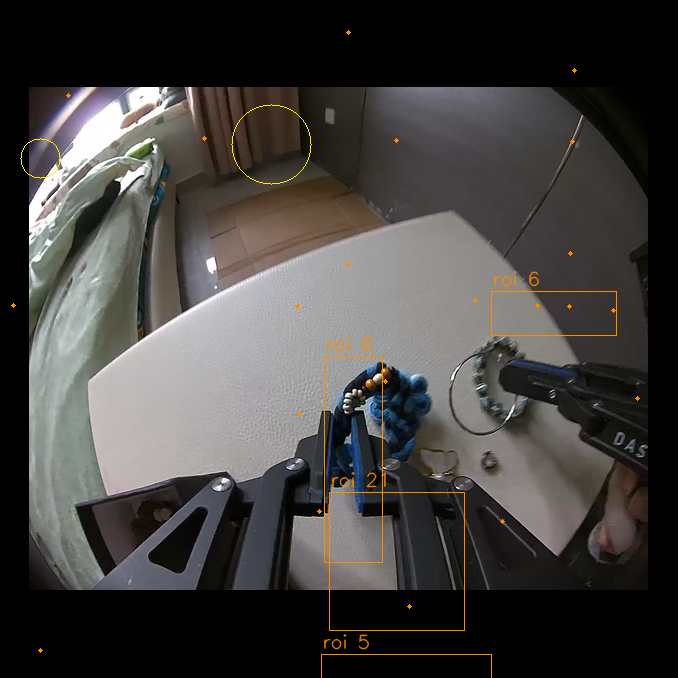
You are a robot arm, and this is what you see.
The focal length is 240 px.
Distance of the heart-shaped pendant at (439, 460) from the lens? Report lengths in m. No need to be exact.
0.13 m

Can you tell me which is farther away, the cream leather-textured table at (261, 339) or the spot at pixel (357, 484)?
the cream leather-textured table at (261, 339)

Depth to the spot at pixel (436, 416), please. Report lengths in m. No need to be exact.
0.14 m

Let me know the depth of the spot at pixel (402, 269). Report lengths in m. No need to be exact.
0.18 m

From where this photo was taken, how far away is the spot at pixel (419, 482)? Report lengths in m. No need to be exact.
0.07 m

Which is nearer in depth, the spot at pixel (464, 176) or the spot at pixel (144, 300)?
the spot at pixel (144, 300)

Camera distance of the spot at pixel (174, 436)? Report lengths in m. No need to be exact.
0.13 m

